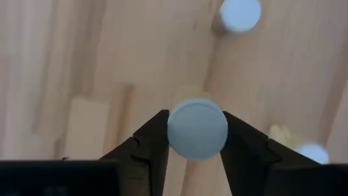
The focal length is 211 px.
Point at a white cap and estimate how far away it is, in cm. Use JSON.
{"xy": [197, 129], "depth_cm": 9.0}
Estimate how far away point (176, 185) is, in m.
0.224
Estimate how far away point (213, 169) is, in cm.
22.1
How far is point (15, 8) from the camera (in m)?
0.203
